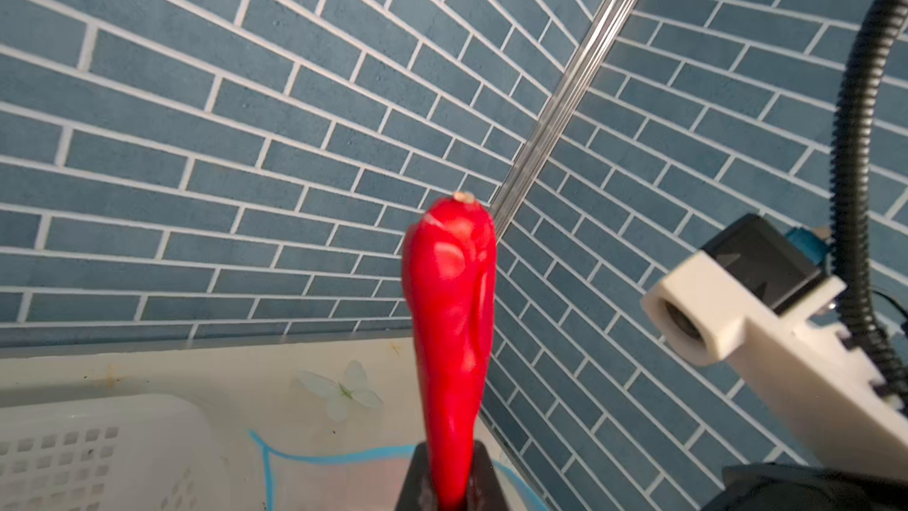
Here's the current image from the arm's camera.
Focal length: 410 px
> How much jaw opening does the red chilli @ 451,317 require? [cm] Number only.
1.3
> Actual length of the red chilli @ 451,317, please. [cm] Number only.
5.2
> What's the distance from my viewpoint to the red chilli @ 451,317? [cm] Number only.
6.6
